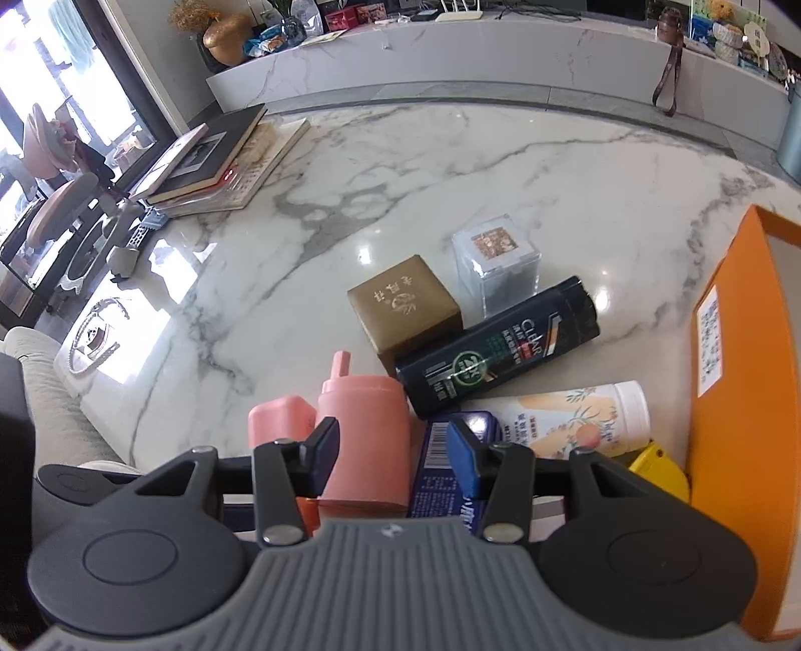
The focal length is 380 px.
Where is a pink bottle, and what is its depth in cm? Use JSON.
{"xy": [364, 441], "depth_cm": 18.3}
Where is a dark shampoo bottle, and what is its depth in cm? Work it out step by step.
Position in the image: (496, 351)
Opposite edges: (486, 319), (514, 377)
Size in the image = sqrt((514 - 486)**2 + (377 - 319)**2) = 64 px
Real size ~ 3.9 cm
Distance = focal length * real size / size in the image = 380 * 3.9 / 64 = 23.2 cm
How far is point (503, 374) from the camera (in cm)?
21.4
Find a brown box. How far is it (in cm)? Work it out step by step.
Position in the image: (403, 306)
Opposite edges: (366, 334), (444, 287)
Size in the image = sqrt((444 - 366)**2 + (334 - 287)**2) = 91 px
Real size ~ 5.6 cm
Distance = focal length * real size / size in the image = 380 * 5.6 / 91 = 23.4 cm
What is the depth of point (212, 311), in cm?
33.4
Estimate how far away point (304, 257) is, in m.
0.339
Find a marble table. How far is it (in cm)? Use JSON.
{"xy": [451, 176], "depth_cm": 35.3}
